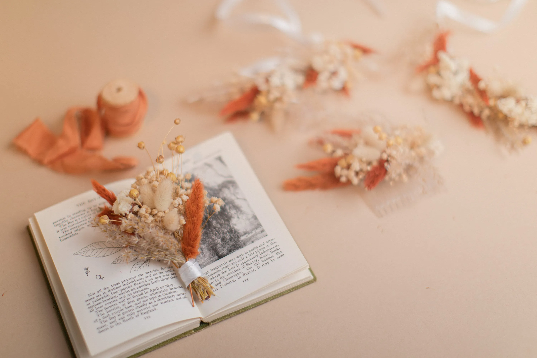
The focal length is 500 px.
The dried flower bouquet @ (159,215) measures 9 centimetres across.
Ranking the trailing orange ribbon @ (84,137) and the dried flower bouquet @ (159,215) by depth, the farther comes out as the trailing orange ribbon.
Judging from the image, the orange pampas grass plume @ (193,220) is about 6 centimetres long.
